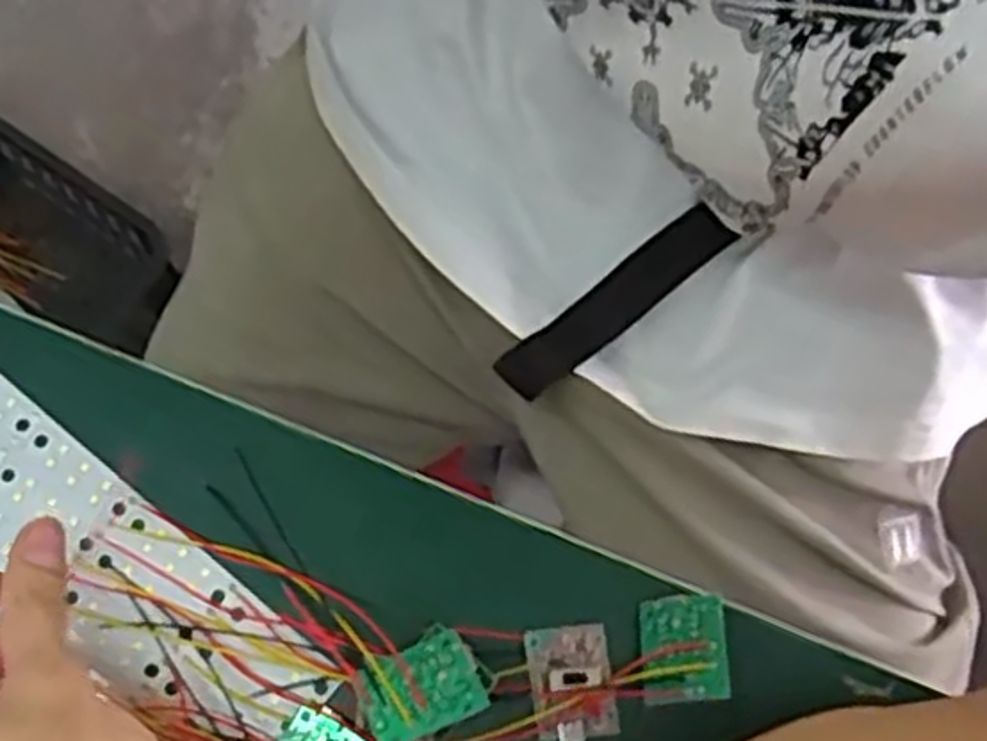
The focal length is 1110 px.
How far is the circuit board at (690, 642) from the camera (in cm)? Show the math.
Endpoints: (684, 593), (684, 703)
Real size ≈ 3.5 cm
Size in the image = 703 − 593 = 110 px
Distance = focal length × real size / size in the image = 1110 × 3.5 / 110 = 35.3 cm
